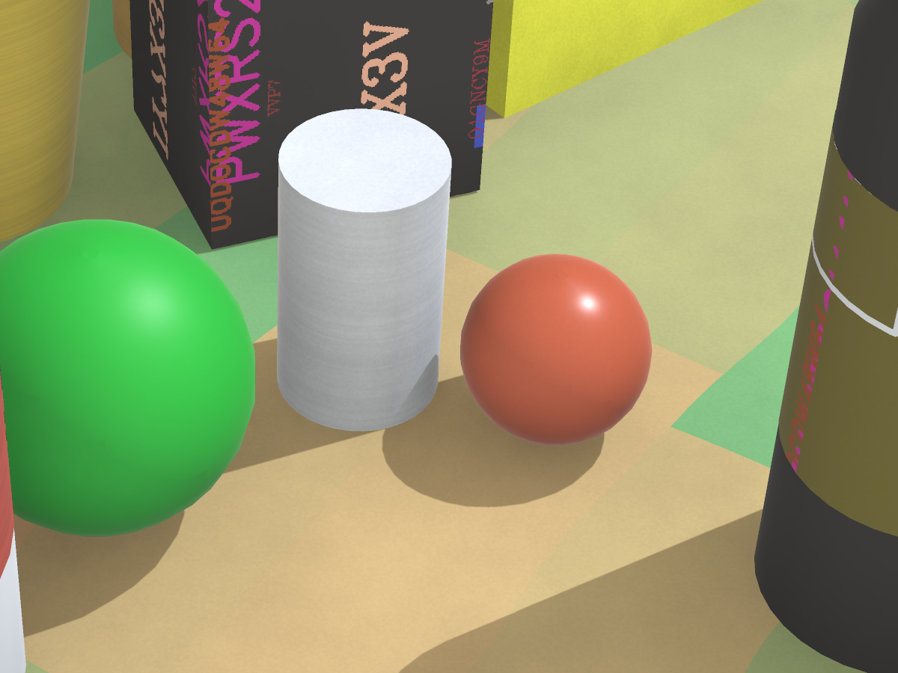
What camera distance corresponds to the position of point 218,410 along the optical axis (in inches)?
20.22

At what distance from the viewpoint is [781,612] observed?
0.532m

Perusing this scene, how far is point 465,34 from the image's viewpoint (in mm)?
607

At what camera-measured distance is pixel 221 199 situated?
0.609 metres

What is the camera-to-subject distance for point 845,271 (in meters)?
0.472

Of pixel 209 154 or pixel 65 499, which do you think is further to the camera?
pixel 209 154

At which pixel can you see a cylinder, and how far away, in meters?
(361, 267), 0.541 meters

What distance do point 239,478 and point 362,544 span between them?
0.110ft

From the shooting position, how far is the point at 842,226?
1.540 ft

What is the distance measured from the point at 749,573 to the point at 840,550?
0.040m

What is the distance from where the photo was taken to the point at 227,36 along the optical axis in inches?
22.80

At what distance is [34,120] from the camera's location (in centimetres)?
59.6

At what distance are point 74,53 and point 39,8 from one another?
0.026 m

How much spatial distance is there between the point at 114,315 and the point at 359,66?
12.4cm

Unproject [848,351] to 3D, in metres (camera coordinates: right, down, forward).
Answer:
(0.076, 0.003, 0.480)

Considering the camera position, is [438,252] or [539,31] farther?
[539,31]

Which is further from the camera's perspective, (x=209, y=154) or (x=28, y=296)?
(x=209, y=154)

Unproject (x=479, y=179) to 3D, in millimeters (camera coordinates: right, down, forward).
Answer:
(8, -40, 639)
